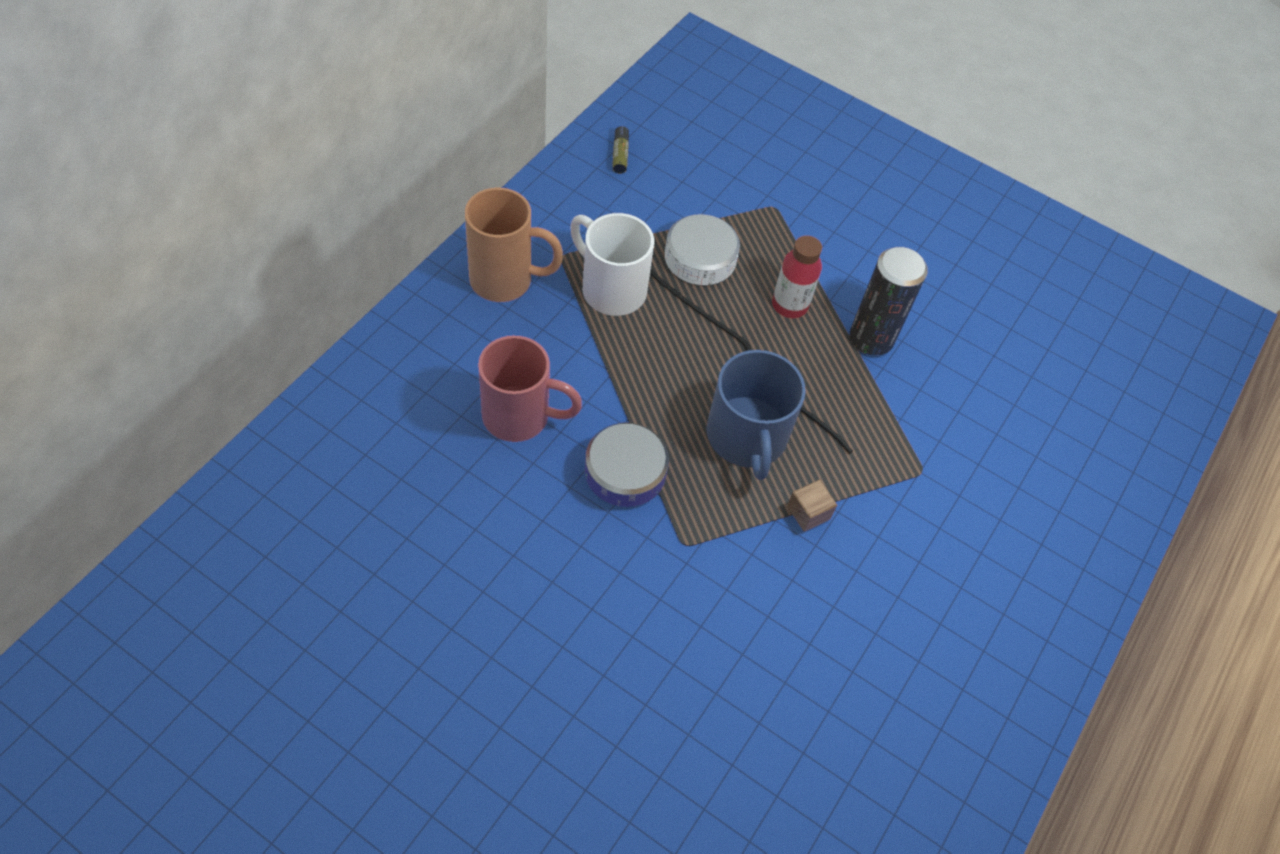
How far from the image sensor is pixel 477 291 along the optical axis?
50.85 inches

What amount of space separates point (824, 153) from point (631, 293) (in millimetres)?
374

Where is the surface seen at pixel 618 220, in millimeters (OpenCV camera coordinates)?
(-24, -229, 1263)

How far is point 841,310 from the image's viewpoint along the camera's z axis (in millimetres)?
1328

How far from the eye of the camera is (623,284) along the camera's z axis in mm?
1247

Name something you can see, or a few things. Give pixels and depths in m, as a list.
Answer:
- can [887,300]: 1.207 m

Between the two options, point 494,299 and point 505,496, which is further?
point 494,299

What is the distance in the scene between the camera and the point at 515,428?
1176mm

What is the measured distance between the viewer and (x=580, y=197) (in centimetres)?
138.7

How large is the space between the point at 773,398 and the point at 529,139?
0.913 meters

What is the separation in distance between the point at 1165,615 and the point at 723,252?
59.9 cm

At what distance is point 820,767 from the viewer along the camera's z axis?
1044 millimetres

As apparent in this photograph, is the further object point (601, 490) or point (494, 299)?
point (494, 299)

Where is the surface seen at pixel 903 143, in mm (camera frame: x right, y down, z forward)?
(343, -369, 1482)

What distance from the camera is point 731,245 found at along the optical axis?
131.7 cm

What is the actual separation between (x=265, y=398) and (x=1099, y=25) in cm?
232.8

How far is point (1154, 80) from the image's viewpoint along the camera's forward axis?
2.804m

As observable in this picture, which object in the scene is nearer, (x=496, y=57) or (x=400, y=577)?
(x=400, y=577)
